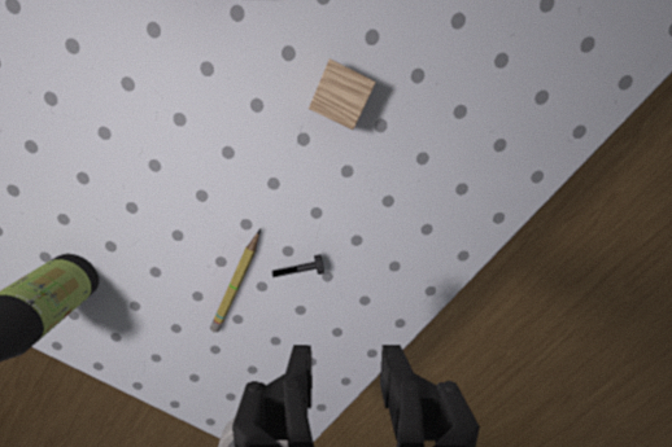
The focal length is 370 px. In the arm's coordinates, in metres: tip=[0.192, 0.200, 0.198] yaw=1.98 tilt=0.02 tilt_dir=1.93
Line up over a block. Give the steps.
Block: at (341, 95)
Going straight down, the gripper lands at: (330, 233)
Gap right in the picture ~ 0.006 m
Gap up in the picture ~ 0.120 m
Picture right, in the arm's axes = (cos(yaw), sin(yaw)) = (cos(1.98), sin(1.98)) = (-0.398, 0.917)
Picture up, in the arm's axes = (-sin(yaw), cos(yaw)) = (-0.917, -0.398)
Move = gap right * picture right + gap up * picture up = 0.006 * (-0.398, 0.917) + 0.120 * (-0.917, -0.398) = (-0.112, -0.042) m
Goal = tip + move = (0.192, 0.200) + (-0.112, -0.042) = (0.080, 0.158) m
Distance to move = sqrt((-0.112)**2 + (-0.042)**2) = 0.120 m
Lined up already (within 0.02 m)? 0.120 >= 0.02, so no
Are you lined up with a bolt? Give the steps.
Bolt: at (301, 267)
Going straight down, the gripper lands at: (330, 233)
Gap right in the picture ~ -0.028 m
Gap up in the picture ~ -0.029 m
Picture right, in the arm's axes = (cos(yaw), sin(yaw)) = (cos(1.98), sin(1.98)) = (-0.398, 0.917)
Picture up, in the arm's axes = (-sin(yaw), cos(yaw)) = (-0.917, -0.398)
Move = gap right * picture right + gap up * picture up = -0.028 * (-0.398, 0.917) + (-0.029) * (-0.917, -0.398) = (0.038, -0.014) m
Goal = tip + move = (0.192, 0.200) + (0.038, -0.014) = (0.230, 0.186) m
Distance to move = sqrt(0.038**2 + (-0.014)**2) = 0.040 m
Lined up (within 0.02 m)? 0.040 >= 0.02, so no
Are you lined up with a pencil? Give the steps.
Pencil: at (235, 284)
Going straight down, the gripper lands at: (330, 233)
Gap right in the picture ~ -0.093 m
Gap up in the picture ~ -0.048 m
Picture right, in the arm's axes = (cos(yaw), sin(yaw)) = (cos(1.98), sin(1.98)) = (-0.398, 0.917)
Picture up, in the arm's axes = (-sin(yaw), cos(yaw)) = (-0.917, -0.398)
Move = gap right * picture right + gap up * picture up = -0.093 * (-0.398, 0.917) + (-0.048) * (-0.917, -0.398) = (0.081, -0.066) m
Goal = tip + move = (0.192, 0.200) + (0.081, -0.066) = (0.273, 0.134) m
Distance to move = sqrt(0.081**2 + (-0.066)**2) = 0.104 m
Lined up (within 0.02 m)? 0.104 >= 0.02, so no
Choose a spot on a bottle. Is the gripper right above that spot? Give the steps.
Bottle: at (12, 319)
Going straight down, the gripper lands at: (330, 233)
Gap right in the picture ~ -0.236 m
Gap up in the picture ~ -0.029 m
Picture right, in the arm's axes = (cos(yaw), sin(yaw)) = (cos(1.98), sin(1.98)) = (-0.398, 0.917)
Picture up, in the arm's axes = (-sin(yaw), cos(yaw)) = (-0.917, -0.398)
Move = gap right * picture right + gap up * picture up = -0.236 * (-0.398, 0.917) + (-0.029) * (-0.917, -0.398) = (0.121, -0.205) m
Goal = tip + move = (0.192, 0.200) + (0.121, -0.205) = (0.313, -0.005) m
Distance to move = sqrt(0.121**2 + (-0.205)**2) = 0.238 m
Lined up (within 0.02 m)? 0.238 >= 0.02, so no
